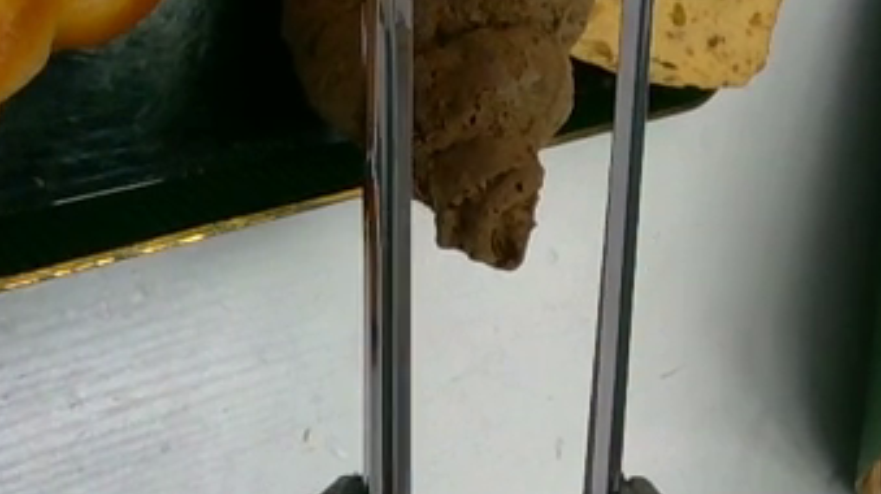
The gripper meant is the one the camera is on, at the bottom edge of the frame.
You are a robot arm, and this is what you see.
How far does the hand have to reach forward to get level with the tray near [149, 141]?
0.095 m
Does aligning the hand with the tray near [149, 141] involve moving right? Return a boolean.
false
